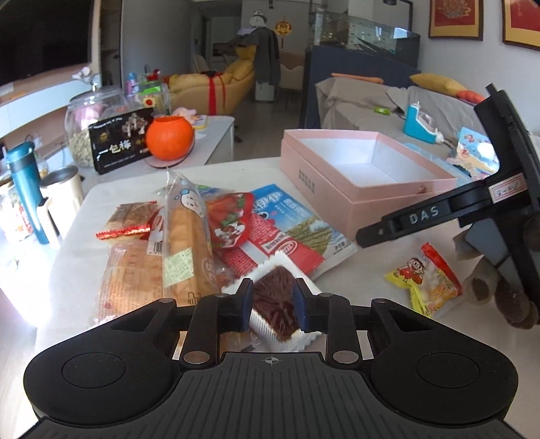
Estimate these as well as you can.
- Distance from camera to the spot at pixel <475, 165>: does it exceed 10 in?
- yes
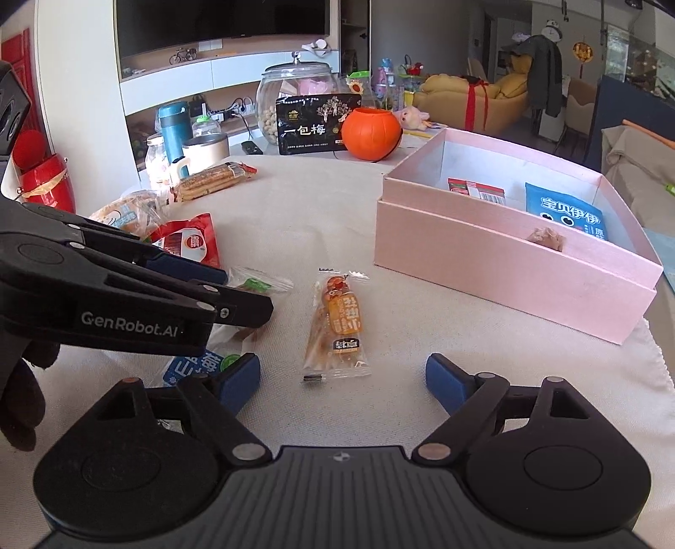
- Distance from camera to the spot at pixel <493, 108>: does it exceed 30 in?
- yes
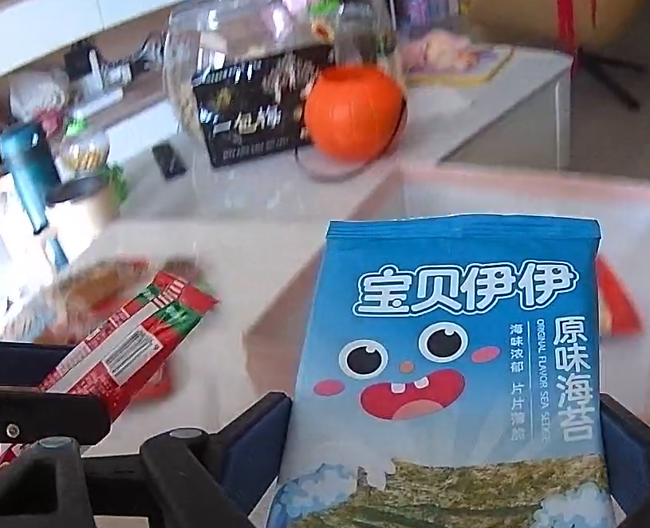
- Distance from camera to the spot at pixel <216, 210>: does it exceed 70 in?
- no
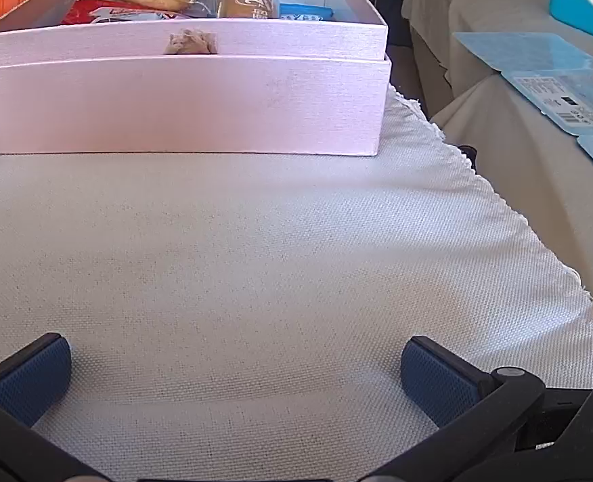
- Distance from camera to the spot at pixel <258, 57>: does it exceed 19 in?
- no
